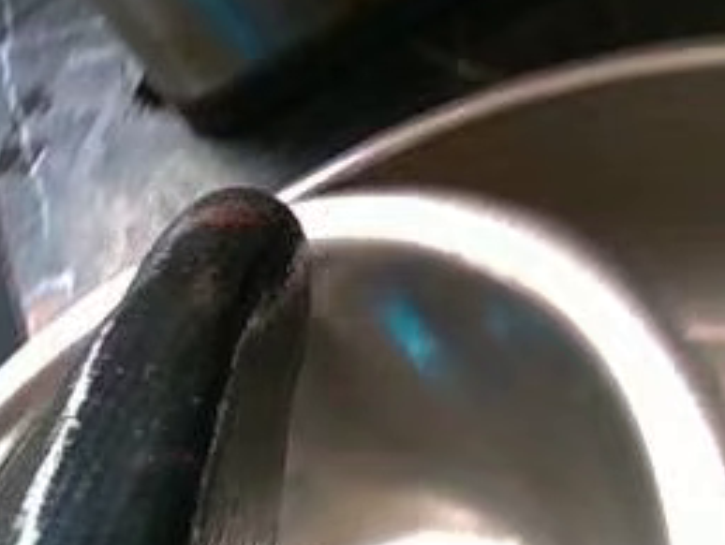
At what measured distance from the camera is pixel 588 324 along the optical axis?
0.11 metres

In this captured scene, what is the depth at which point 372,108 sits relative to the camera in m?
0.23

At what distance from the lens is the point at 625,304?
0.364ft

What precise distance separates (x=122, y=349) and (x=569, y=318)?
54 millimetres

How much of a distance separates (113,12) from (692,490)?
0.20 meters

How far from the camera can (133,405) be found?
0.223 feet

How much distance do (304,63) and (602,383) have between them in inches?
6.35

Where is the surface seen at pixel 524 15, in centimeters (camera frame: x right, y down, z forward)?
(3.4, -5.5, 23.3)

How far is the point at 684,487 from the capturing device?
97mm

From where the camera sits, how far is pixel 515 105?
0.518 feet

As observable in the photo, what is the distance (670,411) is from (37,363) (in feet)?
0.31

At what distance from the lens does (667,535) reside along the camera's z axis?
3.81 inches

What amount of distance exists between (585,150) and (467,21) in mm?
91

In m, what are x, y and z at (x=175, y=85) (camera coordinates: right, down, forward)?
(-0.045, -0.045, 0.266)

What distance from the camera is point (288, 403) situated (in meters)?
0.09

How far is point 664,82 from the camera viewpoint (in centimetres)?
14.8

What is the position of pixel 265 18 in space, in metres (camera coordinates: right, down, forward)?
(-0.022, -0.058, 0.250)
